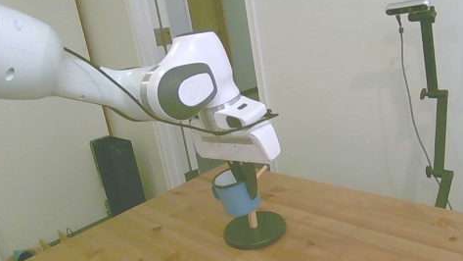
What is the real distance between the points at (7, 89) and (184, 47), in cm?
26.2
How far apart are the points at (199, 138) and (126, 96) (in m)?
0.18
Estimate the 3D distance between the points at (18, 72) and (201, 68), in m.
0.26
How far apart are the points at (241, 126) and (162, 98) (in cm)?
14.4
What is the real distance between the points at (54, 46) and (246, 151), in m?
0.36
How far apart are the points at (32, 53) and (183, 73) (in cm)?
20.8
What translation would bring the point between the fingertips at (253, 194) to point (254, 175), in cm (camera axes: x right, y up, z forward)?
0.4, 4.4, -2.2
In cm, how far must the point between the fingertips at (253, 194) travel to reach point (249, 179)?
5.1
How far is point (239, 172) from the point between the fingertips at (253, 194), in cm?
6.3
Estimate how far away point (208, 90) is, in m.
0.64
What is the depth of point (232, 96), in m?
0.69
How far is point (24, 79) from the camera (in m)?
0.44
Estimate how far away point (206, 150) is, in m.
0.79
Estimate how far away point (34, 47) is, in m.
0.44
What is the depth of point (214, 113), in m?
0.69
